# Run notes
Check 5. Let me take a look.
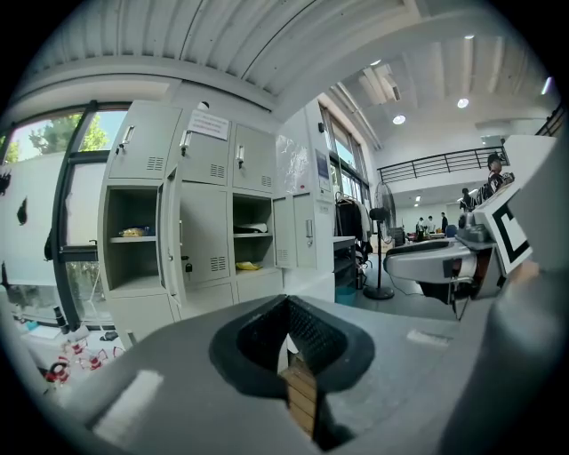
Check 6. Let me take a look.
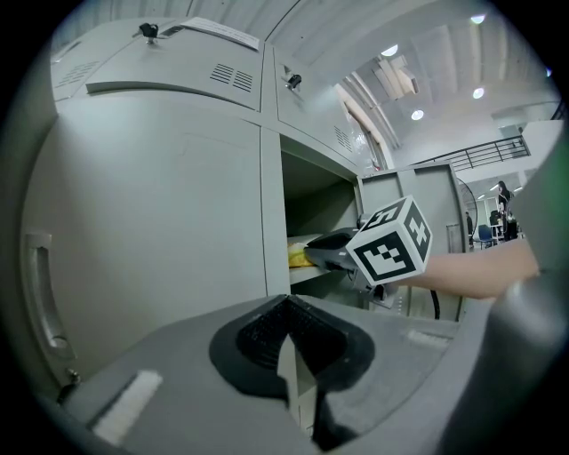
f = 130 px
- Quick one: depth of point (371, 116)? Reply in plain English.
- It's roughly 3141mm from the lens.
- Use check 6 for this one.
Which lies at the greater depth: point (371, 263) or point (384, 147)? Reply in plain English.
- Point (384, 147) is the farther one.
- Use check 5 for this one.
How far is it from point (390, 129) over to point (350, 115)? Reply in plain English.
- Approximately 2747mm.
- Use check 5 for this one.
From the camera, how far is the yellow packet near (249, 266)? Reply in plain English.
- Approximately 720mm.
